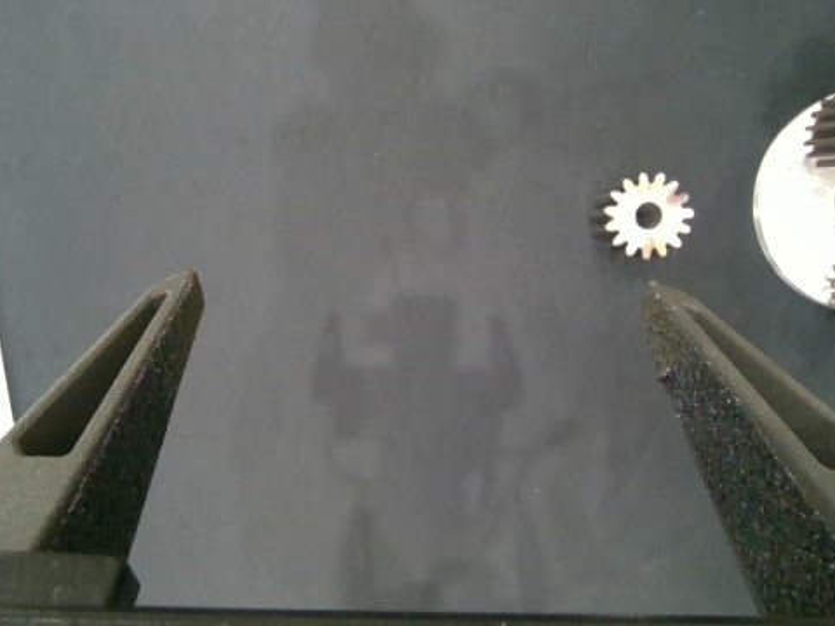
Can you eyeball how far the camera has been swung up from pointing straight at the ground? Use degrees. Around 4 deg.
